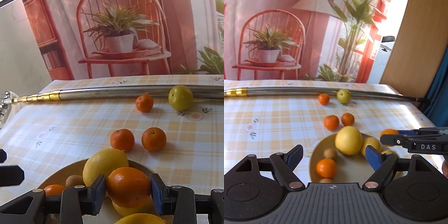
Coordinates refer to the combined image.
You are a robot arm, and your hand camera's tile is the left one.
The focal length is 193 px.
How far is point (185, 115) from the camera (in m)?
0.34
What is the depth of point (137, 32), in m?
0.72
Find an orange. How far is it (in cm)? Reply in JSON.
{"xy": [129, 186], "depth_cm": 12.3}
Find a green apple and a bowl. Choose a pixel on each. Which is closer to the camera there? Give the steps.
Green apple: at (181, 97), depth ≈ 32.8 cm
Bowl: at (60, 172), depth ≈ 26.0 cm
Comparison: 26.0 < 32.8
Closer to the camera: bowl
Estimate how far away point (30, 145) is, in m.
0.38
